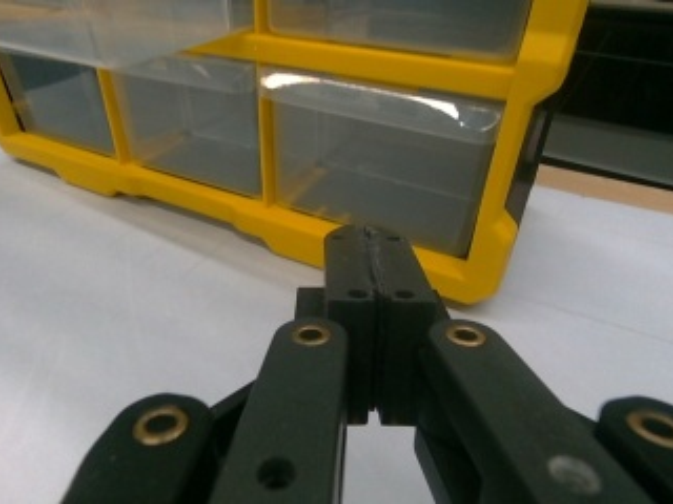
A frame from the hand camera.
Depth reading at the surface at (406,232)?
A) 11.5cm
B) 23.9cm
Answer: B) 23.9cm
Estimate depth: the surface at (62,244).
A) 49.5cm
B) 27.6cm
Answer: B) 27.6cm
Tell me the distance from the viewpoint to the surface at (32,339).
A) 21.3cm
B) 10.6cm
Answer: A) 21.3cm
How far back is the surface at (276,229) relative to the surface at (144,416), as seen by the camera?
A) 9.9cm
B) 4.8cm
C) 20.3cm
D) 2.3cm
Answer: C) 20.3cm
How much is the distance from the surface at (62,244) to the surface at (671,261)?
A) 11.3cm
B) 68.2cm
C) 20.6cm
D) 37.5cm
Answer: D) 37.5cm
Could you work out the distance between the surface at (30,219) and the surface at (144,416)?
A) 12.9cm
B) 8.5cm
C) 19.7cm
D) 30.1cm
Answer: D) 30.1cm
